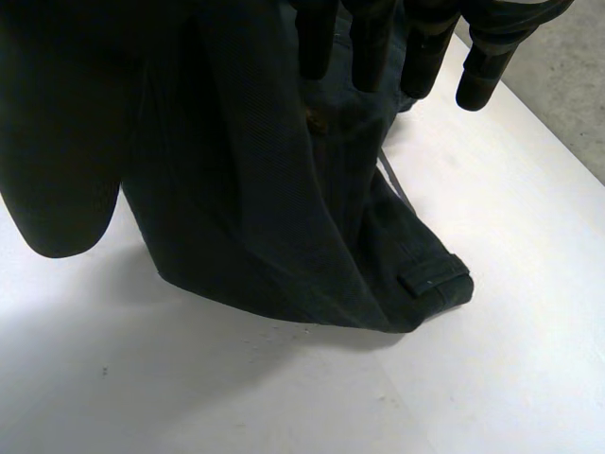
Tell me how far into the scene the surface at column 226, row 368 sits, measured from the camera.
13.6 centimetres
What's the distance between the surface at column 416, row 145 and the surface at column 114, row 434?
27.8 centimetres
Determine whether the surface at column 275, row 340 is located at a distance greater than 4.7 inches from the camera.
yes
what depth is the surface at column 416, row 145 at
30.5 centimetres
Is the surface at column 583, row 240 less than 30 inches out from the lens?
yes
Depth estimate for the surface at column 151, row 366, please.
12.5 centimetres
